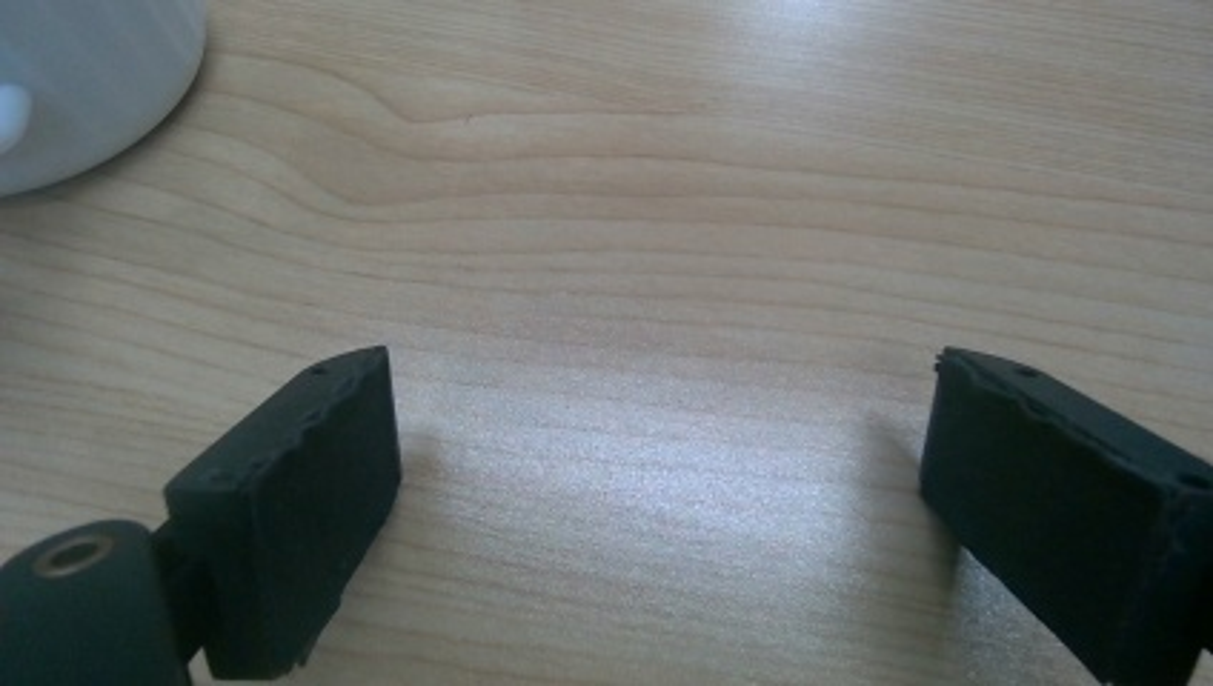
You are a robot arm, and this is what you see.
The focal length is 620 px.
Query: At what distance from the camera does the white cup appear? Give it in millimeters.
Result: ~117 mm.
